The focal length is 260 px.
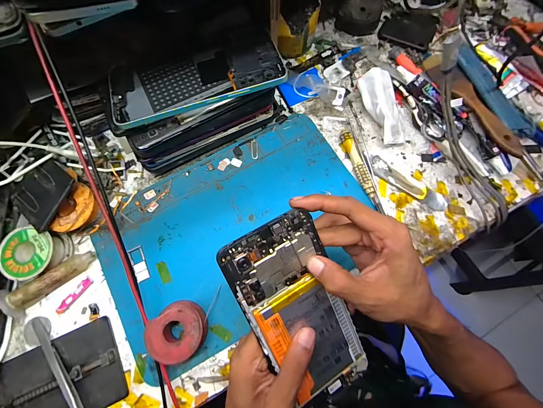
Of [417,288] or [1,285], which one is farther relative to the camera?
[1,285]

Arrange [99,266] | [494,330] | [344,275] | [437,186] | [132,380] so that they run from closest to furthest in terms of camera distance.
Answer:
[344,275] → [132,380] → [99,266] → [437,186] → [494,330]

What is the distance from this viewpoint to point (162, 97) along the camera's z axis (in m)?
0.256

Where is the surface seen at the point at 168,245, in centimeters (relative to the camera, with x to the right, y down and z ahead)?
(-11.5, 4.6, 29.5)

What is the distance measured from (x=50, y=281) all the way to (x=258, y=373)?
23.3 centimetres

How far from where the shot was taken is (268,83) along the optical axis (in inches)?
9.83

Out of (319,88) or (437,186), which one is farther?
(319,88)

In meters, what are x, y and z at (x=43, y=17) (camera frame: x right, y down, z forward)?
(-0.156, -0.128, 0.180)

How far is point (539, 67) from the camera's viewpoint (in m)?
0.345

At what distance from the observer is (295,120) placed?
34.1 centimetres

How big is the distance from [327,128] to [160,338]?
0.984 ft

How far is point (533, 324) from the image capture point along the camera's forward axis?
104.5 cm

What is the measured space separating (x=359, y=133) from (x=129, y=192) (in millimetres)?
292

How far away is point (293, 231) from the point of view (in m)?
0.191

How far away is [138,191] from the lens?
31.1 centimetres

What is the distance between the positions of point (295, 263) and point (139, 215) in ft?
0.672

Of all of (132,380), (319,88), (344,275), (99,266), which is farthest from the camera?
(319,88)

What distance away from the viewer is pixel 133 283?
247 mm

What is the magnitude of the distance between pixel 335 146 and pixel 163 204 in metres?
0.221

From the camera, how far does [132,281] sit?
247mm

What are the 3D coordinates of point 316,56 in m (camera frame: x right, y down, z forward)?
(0.063, -0.208, 0.369)

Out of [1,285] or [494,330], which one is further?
[494,330]

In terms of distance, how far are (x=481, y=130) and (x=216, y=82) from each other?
330 mm
